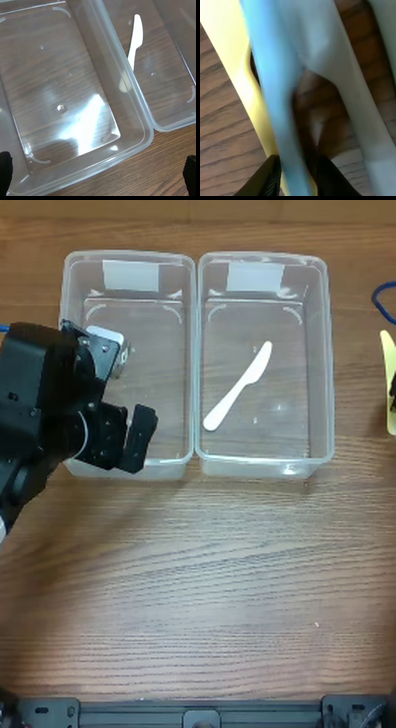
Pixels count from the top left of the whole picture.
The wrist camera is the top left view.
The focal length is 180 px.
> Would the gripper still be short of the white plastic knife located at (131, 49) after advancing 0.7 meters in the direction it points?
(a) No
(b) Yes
a
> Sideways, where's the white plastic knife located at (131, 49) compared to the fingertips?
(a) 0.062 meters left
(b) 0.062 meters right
b
